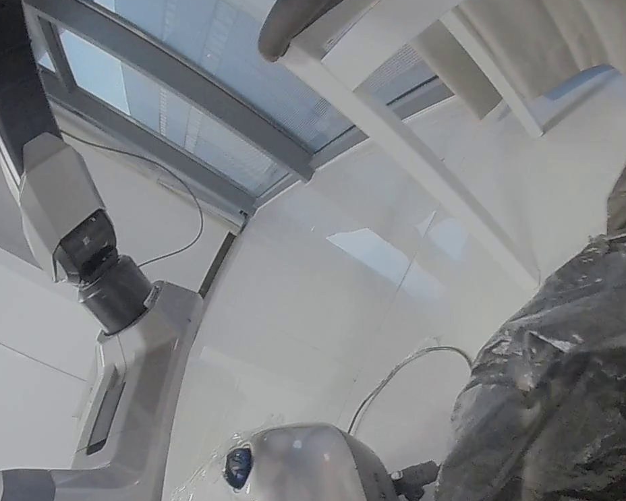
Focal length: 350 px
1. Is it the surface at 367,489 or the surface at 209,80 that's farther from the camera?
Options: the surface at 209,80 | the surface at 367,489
the surface at 209,80
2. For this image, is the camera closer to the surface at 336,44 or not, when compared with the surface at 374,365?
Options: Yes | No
Yes
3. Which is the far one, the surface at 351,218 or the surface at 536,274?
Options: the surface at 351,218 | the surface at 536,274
the surface at 351,218
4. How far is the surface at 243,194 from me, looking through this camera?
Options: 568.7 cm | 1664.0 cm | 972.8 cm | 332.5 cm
332.5 cm
